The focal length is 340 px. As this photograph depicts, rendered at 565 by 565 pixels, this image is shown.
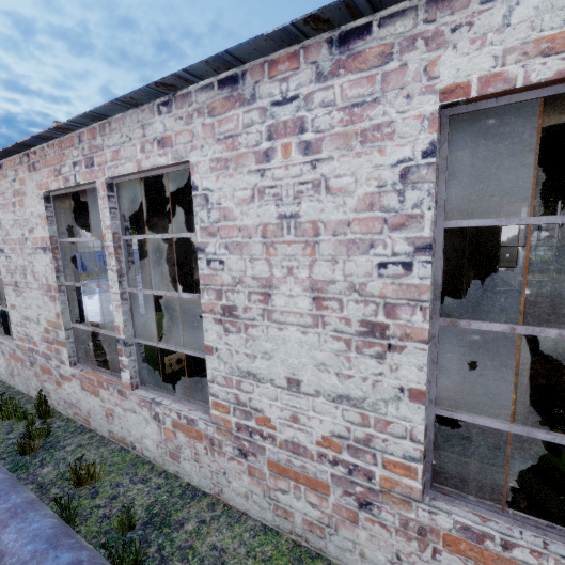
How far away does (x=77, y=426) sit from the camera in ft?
20.8

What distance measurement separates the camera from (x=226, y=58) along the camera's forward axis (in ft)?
10.4

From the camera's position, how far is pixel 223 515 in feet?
13.6

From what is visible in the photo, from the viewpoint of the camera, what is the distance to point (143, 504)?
4.38 meters

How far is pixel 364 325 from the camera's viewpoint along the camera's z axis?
9.71 feet

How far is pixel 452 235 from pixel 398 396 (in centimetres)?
915

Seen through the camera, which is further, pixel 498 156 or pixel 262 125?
pixel 498 156

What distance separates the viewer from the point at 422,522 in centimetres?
289

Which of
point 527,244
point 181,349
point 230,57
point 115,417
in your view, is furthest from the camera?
point 527,244

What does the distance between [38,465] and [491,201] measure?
14.9 metres

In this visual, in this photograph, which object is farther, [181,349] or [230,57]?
[181,349]

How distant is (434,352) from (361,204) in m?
1.36

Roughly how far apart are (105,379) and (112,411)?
0.55 meters

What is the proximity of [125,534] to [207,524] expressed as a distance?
3.15ft

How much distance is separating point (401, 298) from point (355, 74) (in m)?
1.79

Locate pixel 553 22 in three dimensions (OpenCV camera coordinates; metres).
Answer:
(1.58, -1.51, 2.06)

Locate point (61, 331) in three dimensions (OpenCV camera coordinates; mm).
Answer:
(-4106, 926, 6330)

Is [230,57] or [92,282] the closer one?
[230,57]

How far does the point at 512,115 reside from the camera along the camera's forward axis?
378 centimetres

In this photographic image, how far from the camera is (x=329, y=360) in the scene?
10.5ft

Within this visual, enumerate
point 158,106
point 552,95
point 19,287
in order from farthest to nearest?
point 19,287
point 158,106
point 552,95

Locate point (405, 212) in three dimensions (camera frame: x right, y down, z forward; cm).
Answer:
(95, -54, 265)

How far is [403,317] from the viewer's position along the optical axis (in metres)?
2.76
